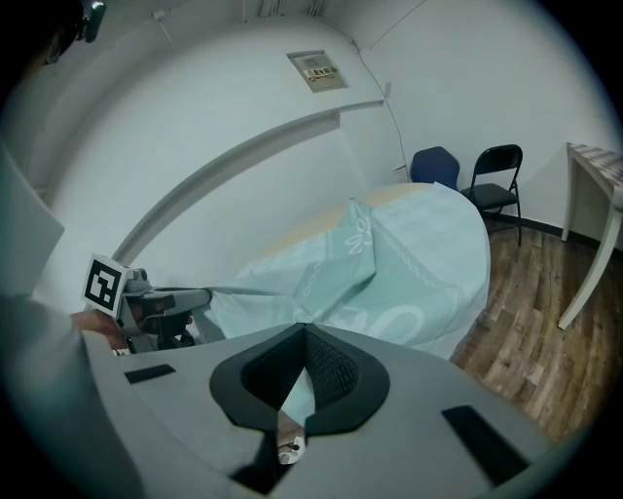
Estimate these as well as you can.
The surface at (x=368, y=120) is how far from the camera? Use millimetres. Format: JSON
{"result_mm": 1146}
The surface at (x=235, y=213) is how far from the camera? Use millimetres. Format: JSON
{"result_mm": 1133}
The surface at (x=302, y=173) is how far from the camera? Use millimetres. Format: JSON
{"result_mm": 1217}
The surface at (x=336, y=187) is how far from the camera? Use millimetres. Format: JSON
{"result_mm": 1347}
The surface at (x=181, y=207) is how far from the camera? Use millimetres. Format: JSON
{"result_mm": 966}
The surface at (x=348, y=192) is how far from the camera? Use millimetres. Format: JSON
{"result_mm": 1401}
